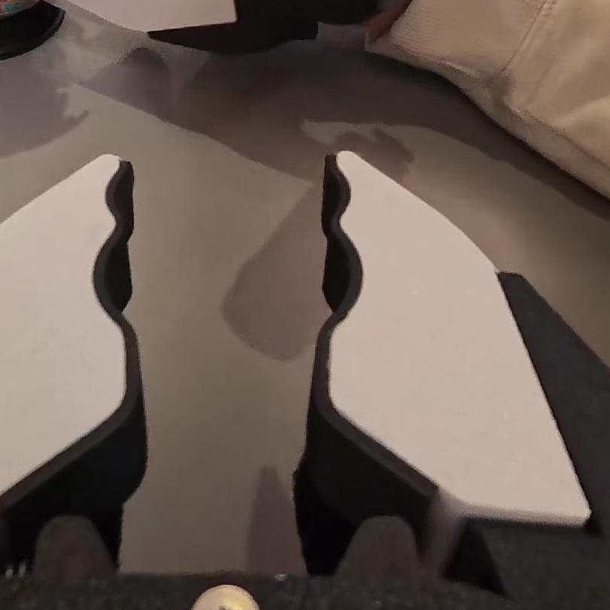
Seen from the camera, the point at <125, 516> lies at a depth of 7.6in.
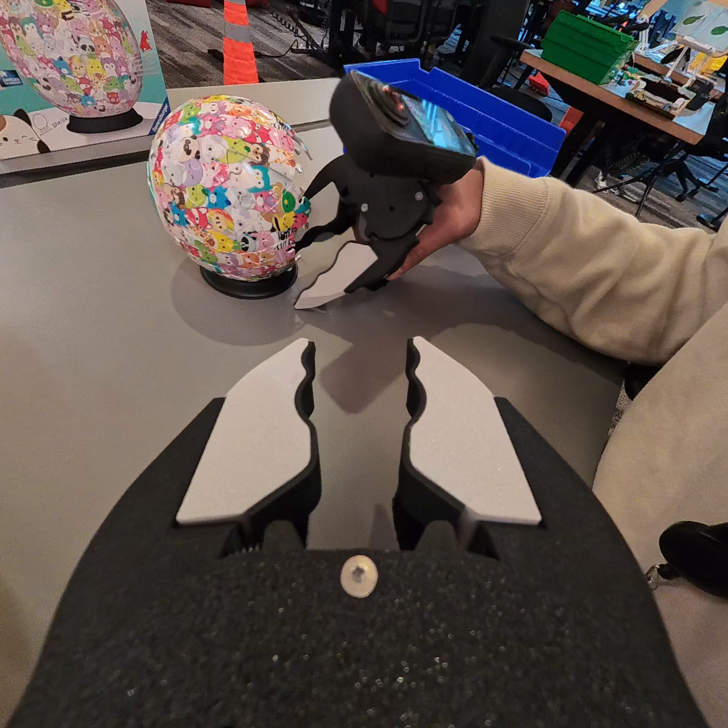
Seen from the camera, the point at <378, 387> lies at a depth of 10.3in.
